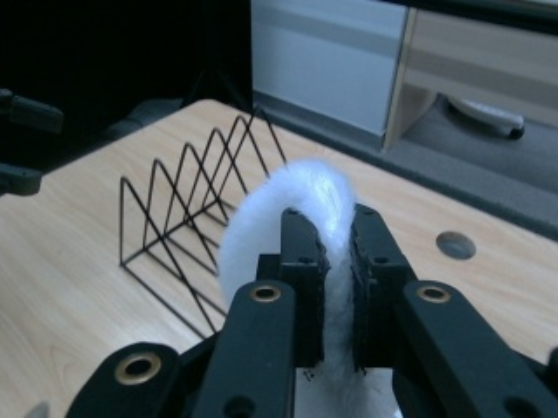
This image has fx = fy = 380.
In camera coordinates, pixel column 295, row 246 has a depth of 8.7 cm.
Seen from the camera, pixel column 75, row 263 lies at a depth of 46.4 cm.
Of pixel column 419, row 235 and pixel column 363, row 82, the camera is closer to pixel column 419, row 235.
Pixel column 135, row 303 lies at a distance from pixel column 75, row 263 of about 10.5 cm.
